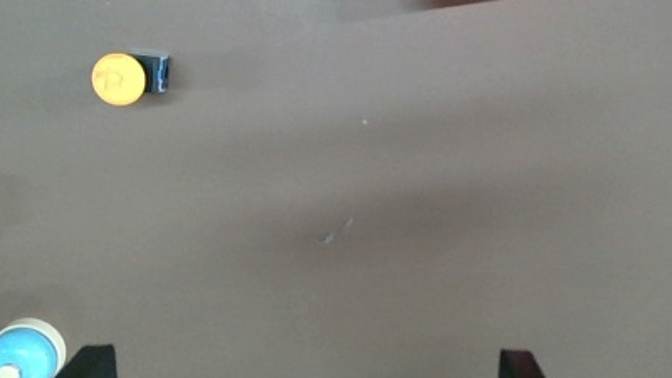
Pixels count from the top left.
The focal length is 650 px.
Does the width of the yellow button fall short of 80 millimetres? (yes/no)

Yes.

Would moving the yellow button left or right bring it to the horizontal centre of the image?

Right.

